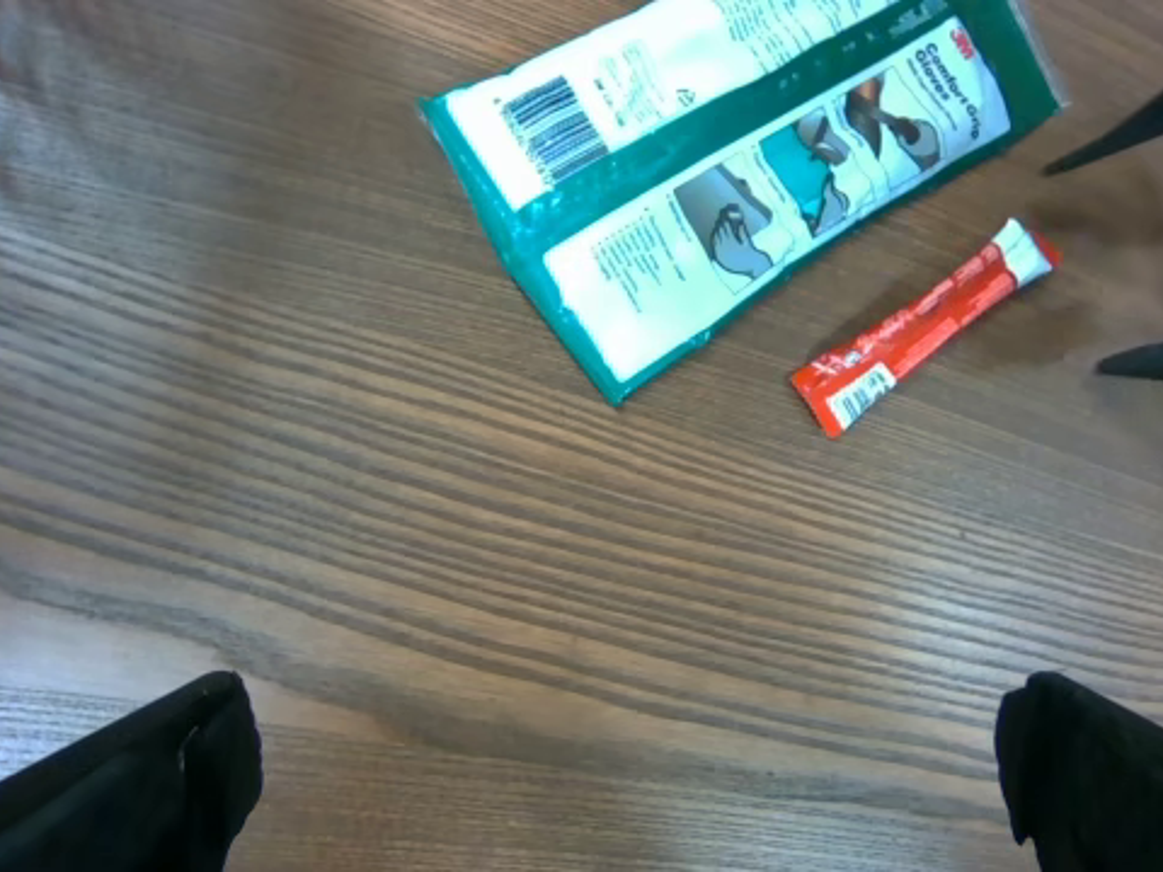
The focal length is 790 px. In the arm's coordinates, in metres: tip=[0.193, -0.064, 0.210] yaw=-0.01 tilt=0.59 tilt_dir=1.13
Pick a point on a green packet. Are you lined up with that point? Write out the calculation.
Green packet: pixel (699, 141)
Spot straight below the gripper: (481, 560)
Gap right in the picture ≈ 0.083 m
Gap up in the picture ≈ 0.175 m
Picture right, in the arm's axes = (cos(yaw), sin(yaw)) = (cos(-0.01), sin(-0.01)) = (1.000, -0.010)
Picture up, in the arm's axes = (-sin(yaw), cos(yaw)) = (0.010, 1.000)
Move = gap right × picture right + gap up × picture up = 0.083 × (1.000, -0.010) + 0.175 × (0.010, 1.000) = (0.085, 0.174) m
New position = tip + move = (0.193, -0.064) + (0.085, 0.174) = (0.278, 0.110) m
Distance to move = √(0.085² + 0.174²) = 0.194 m
Lined up (within 0.02 m)? 0.194 ≥ 0.02, so no
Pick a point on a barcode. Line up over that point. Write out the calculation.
Barcode: pixel (558, 141)
Spot straight below the gripper: (481, 560)
Gap right in the picture ≈ 0.024 m
Gap up in the picture ≈ 0.166 m
Picture right, in the arm's axes = (cos(yaw), sin(yaw)) = (cos(-0.01), sin(-0.01)) = (1.000, -0.010)
Picture up, in the arm's axes = (-sin(yaw), cos(yaw)) = (0.010, 1.000)
Move = gap right × picture right + gap up × picture up = 0.024 × (1.000, -0.010) + 0.166 × (0.010, 1.000) = (0.026, 0.166) m
New position = tip + move = (0.193, -0.064) + (0.026, 0.166) = (0.219, 0.102) m
Distance to move = √(0.026² + 0.166²) = 0.168 m
Lined up before moving (within 0.02 m)? 0.168 ≥ 0.02, so no
